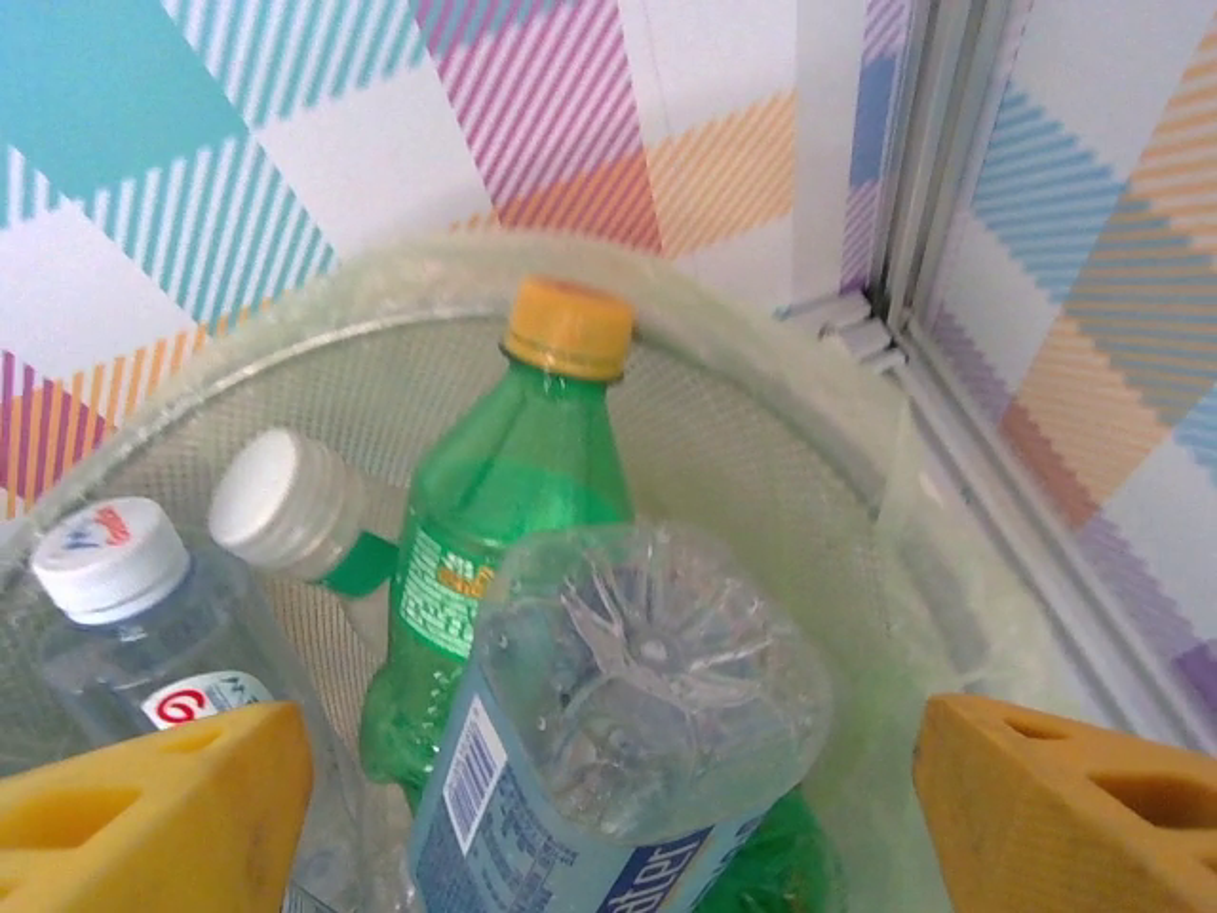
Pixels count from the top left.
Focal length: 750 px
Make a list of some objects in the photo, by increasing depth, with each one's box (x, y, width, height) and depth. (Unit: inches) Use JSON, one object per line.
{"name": "mesh trash bin", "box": [0, 236, 1061, 673], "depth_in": 7.3}
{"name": "green plastic bottle", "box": [359, 278, 274, 528], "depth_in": 7.4}
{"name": "green plastic bottle", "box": [696, 787, 148, 126], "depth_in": 7.8}
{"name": "clear plastic water bottle", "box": [30, 496, 333, 417], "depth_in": 7.9}
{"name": "clear plastic water bottle", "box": [207, 428, 190, 230], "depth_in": 8.5}

